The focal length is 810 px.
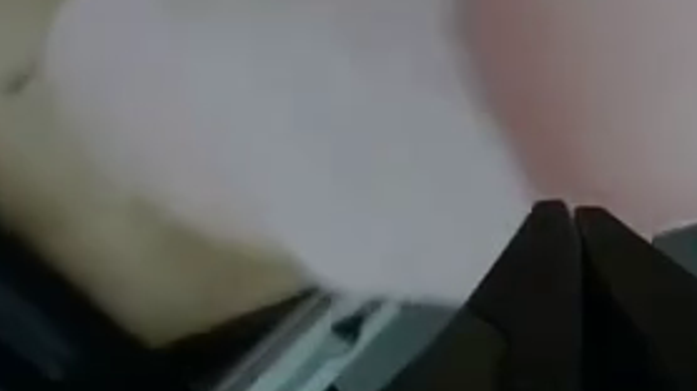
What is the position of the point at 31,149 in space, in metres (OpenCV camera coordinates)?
(-0.097, -0.015, 0.273)

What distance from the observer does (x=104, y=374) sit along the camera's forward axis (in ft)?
1.04

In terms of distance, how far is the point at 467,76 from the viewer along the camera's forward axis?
19.8 centimetres

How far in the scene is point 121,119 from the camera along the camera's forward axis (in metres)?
0.25

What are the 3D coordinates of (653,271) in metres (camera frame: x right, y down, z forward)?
(0.031, 0.008, 0.080)

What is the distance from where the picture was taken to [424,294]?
0.820 feet

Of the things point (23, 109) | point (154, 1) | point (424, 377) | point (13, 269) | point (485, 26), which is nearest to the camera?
point (424, 377)

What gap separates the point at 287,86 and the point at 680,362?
6.59 inches

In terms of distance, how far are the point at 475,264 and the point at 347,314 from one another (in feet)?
0.17

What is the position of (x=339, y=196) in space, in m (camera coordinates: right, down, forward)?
(-0.001, 0.000, 0.237)

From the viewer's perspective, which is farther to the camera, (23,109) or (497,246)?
(23,109)

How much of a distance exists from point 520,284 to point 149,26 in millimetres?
168

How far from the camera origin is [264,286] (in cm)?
28.5

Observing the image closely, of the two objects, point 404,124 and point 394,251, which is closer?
point 404,124

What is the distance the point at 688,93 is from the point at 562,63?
3.1 centimetres

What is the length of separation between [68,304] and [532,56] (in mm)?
199

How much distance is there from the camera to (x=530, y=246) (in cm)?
9.0

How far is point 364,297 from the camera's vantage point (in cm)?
26.1

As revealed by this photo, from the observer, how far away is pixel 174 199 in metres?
0.27

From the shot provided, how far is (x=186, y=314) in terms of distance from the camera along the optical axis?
0.31 m

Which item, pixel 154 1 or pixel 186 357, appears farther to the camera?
pixel 186 357

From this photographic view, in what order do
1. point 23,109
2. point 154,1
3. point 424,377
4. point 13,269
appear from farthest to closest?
1. point 13,269
2. point 23,109
3. point 154,1
4. point 424,377

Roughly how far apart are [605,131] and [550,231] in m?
0.11
